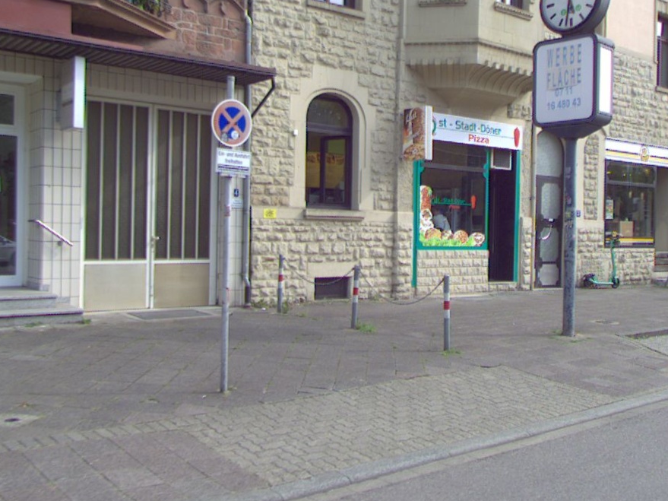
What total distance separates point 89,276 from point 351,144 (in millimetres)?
5427

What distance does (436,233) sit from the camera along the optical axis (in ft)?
48.9

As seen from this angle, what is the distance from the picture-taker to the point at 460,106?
15.2 m

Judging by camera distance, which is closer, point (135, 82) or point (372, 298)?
point (135, 82)

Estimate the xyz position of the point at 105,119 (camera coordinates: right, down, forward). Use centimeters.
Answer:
(-339, -187, 1112)

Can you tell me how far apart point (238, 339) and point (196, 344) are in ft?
1.94

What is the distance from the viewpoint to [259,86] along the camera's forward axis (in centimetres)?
1242

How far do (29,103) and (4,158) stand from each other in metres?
1.51

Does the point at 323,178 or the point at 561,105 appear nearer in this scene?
the point at 561,105

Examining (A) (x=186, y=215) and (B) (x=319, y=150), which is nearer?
(A) (x=186, y=215)

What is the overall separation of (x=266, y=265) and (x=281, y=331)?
2.92 m

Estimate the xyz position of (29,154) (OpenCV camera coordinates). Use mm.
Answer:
(-4401, -1326, 10814)

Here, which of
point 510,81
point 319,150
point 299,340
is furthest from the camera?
point 319,150

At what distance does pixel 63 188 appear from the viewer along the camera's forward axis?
1051 centimetres

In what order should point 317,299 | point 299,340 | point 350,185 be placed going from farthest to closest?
point 350,185, point 317,299, point 299,340

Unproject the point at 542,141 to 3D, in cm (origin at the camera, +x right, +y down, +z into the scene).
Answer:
(480, -242, 1736)

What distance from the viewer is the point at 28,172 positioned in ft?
35.5

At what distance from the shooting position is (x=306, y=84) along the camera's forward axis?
42.6 ft

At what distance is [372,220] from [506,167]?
13.9 ft

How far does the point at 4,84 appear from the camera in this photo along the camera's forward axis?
10.6 metres

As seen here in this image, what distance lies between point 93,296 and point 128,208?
135 centimetres

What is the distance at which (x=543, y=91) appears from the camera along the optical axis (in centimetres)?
1092

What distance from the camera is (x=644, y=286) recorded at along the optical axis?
59.7 feet
